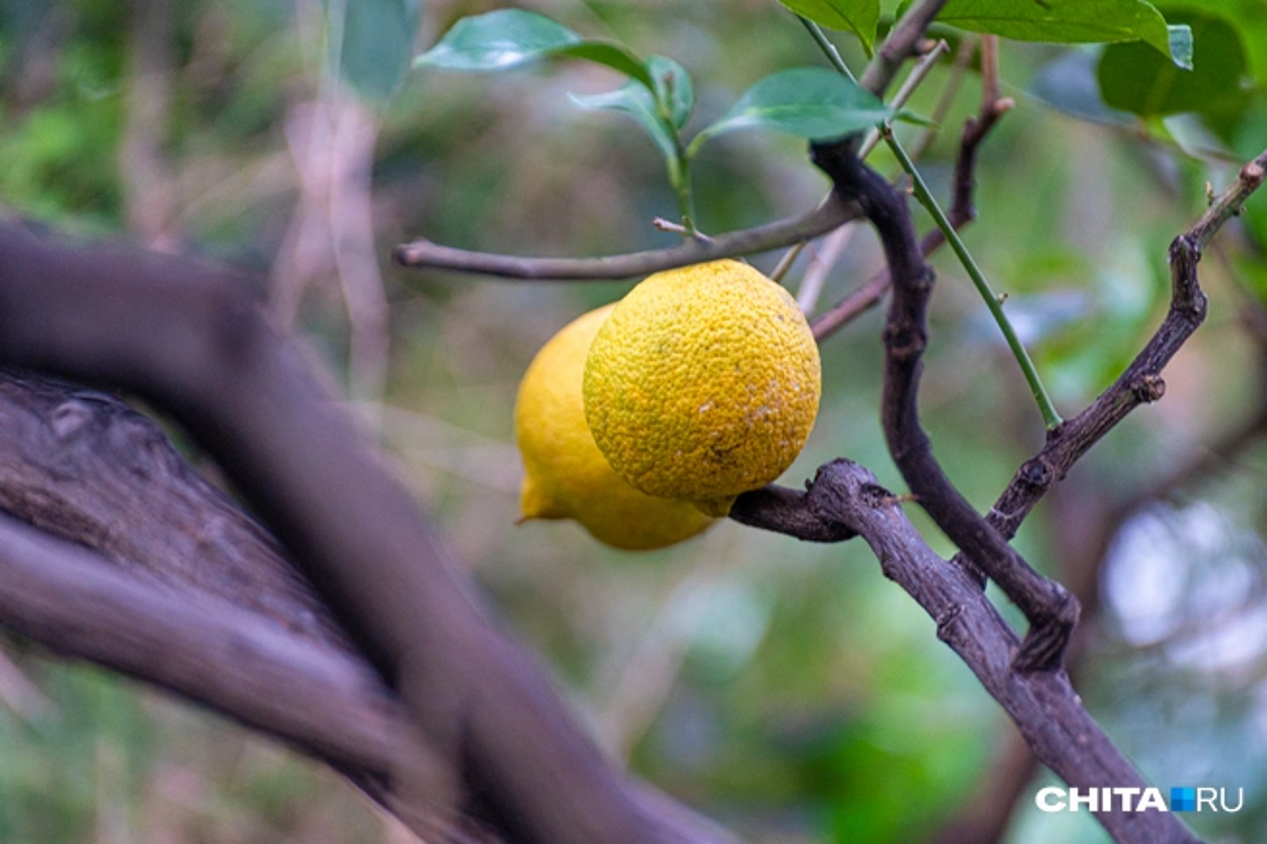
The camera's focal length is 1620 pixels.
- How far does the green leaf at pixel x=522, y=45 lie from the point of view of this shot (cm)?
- Depth: 46.5 centimeters.
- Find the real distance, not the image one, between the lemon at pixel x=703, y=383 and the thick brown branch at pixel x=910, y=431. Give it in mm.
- ~58 millimeters
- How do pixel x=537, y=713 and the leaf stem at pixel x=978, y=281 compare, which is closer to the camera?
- Looks like pixel x=537, y=713.
